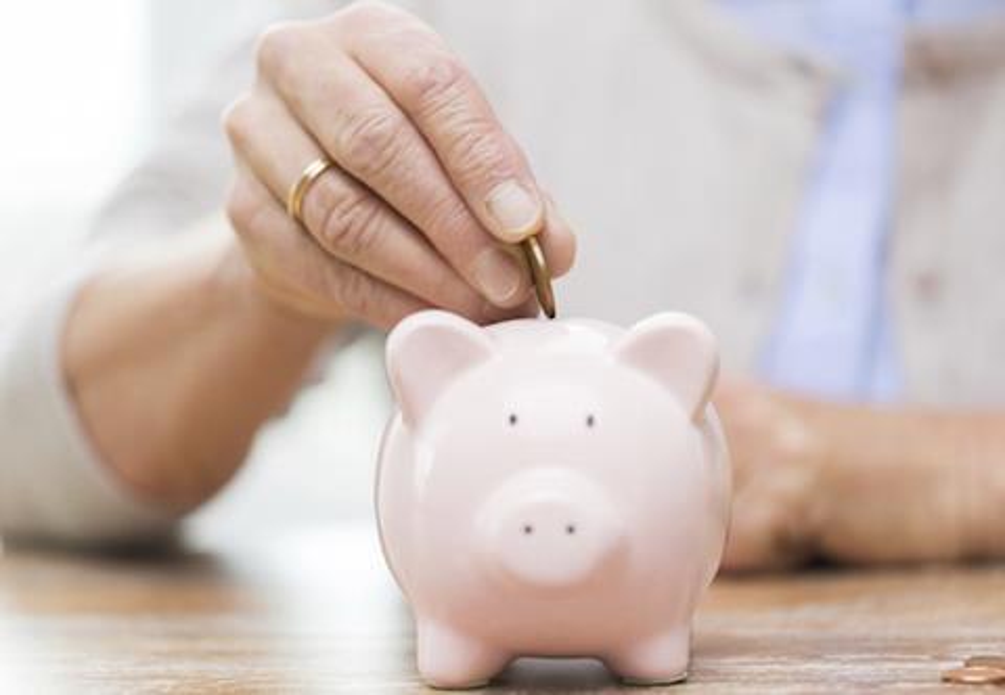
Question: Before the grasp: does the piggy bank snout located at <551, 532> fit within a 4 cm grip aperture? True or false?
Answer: True.

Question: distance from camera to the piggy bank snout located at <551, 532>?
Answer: About 57.7 cm.

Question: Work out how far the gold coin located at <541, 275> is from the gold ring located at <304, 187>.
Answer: About 7.9 cm.

